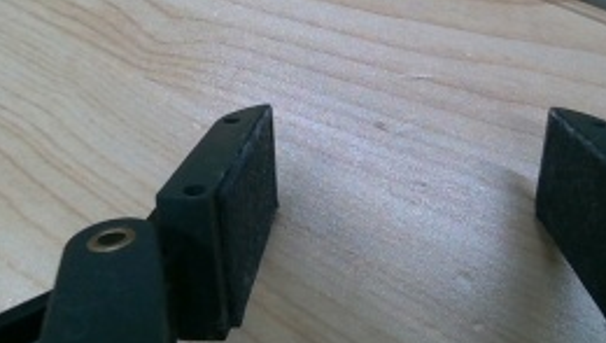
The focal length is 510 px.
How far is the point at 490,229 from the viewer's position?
0.332ft

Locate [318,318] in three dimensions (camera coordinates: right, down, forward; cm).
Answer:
(0.3, 2.8, 9.9)

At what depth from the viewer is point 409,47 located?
0.122 m

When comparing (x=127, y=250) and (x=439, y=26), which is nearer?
(x=127, y=250)

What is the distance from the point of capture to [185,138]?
118mm

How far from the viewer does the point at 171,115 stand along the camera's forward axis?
0.121 meters

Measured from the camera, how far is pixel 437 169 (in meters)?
0.108

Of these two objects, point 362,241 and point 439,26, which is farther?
point 439,26

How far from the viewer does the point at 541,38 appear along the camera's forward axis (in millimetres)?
119

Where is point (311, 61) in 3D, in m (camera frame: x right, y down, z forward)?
(0.002, -0.027, 0.124)

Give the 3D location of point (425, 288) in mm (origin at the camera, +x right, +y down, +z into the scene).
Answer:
(24, 23, 98)

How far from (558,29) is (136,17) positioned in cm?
10.9

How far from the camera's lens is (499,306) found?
0.095 meters

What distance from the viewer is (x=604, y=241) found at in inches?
2.74

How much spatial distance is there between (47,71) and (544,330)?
126 mm

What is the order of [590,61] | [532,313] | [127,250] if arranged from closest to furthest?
1. [127,250]
2. [532,313]
3. [590,61]

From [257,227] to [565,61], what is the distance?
0.086 metres

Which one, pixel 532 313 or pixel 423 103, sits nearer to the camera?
pixel 532 313

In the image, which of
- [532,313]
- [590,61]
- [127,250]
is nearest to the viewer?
[127,250]

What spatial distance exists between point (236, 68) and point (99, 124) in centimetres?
3.4

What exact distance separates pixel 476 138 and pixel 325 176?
0.035m

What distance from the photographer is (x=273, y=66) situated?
0.407 feet

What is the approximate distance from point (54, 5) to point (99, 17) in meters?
0.014
